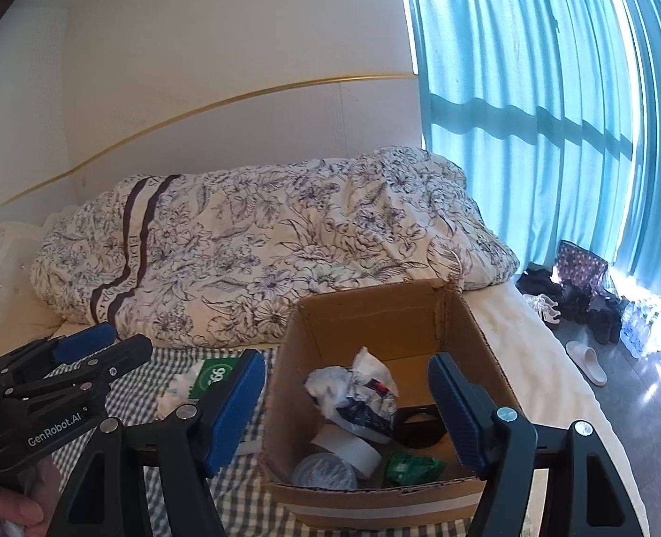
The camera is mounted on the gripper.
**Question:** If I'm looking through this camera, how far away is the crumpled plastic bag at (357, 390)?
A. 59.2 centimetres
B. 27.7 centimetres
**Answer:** B. 27.7 centimetres

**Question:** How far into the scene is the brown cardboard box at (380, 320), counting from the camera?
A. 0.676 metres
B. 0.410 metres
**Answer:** B. 0.410 metres

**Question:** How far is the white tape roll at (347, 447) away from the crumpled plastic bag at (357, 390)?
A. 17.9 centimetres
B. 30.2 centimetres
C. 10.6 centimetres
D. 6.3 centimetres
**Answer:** D. 6.3 centimetres

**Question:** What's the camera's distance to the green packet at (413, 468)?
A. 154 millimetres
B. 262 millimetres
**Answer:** B. 262 millimetres

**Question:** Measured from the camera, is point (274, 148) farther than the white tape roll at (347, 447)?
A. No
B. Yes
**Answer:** B. Yes

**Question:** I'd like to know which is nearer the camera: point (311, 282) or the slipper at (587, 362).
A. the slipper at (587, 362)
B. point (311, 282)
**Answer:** B. point (311, 282)

